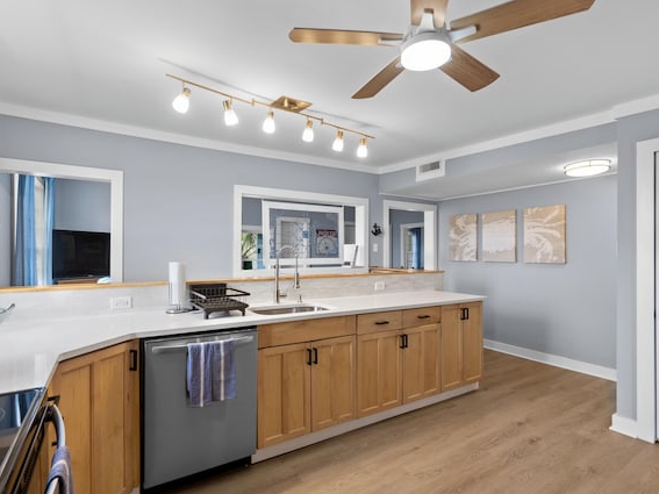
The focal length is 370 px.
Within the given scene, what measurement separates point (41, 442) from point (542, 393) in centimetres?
390

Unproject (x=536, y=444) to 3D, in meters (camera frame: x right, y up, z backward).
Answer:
(1.45, -1.38, -2.59)

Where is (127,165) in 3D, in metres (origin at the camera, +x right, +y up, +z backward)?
(-1.85, 0.74, -3.29)

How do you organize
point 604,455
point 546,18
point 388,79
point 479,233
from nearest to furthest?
1. point 546,18
2. point 388,79
3. point 604,455
4. point 479,233

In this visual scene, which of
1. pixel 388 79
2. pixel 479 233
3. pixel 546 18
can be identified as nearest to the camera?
pixel 546 18

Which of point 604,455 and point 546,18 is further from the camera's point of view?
point 604,455

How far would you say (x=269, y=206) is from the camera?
451cm

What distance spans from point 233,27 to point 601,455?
11.3ft

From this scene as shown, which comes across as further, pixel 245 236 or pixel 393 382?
pixel 245 236

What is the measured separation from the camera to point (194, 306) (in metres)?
2.55

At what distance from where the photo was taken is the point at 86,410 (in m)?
1.65

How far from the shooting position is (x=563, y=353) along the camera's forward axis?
4373 mm

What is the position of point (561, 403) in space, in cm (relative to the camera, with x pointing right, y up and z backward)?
(207, -140, -331)

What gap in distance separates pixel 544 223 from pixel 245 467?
4200 millimetres

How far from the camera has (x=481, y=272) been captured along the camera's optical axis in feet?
17.3

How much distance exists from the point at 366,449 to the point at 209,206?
2.63 meters

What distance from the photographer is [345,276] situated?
344 cm

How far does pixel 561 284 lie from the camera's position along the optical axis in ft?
14.4

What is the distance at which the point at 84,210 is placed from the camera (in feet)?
15.3

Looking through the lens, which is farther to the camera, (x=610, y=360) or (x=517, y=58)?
(x=610, y=360)

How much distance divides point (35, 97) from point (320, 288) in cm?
263

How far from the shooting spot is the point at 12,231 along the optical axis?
3905 mm

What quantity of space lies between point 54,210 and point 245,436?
3.96 m
